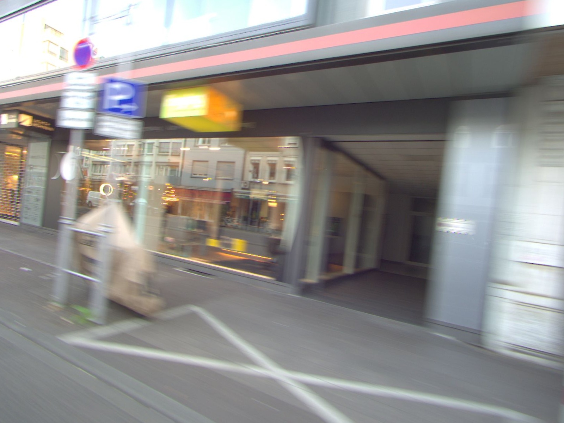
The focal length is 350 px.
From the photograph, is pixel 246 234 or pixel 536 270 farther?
pixel 246 234

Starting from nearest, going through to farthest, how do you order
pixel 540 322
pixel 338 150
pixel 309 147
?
pixel 540 322, pixel 309 147, pixel 338 150

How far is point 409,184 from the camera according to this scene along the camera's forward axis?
39.7 feet

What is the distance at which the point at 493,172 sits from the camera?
511cm

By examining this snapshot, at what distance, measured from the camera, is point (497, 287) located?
505 centimetres

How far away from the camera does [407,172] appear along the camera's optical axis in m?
9.86

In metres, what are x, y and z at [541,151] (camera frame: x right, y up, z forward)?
(3.49, 0.78, 4.88)

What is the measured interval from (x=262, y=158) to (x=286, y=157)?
36.8 inches

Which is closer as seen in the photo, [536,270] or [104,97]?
[104,97]

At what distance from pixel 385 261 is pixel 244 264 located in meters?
8.61

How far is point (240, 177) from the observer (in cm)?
1642

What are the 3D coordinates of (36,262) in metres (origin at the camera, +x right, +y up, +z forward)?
(-5.04, -1.00, 6.90)

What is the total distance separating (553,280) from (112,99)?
236 inches

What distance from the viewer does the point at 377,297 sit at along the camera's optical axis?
24.3 ft

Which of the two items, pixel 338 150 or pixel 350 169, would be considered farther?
pixel 350 169

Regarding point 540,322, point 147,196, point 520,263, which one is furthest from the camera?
point 147,196

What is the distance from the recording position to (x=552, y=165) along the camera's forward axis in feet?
15.7

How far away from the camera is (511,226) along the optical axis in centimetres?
512

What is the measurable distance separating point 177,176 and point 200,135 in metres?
9.29

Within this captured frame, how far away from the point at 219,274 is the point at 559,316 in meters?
5.68

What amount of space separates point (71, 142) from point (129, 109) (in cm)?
944

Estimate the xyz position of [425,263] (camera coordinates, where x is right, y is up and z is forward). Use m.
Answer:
(6.20, -2.18, 15.32)

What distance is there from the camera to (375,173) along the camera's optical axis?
10.5m
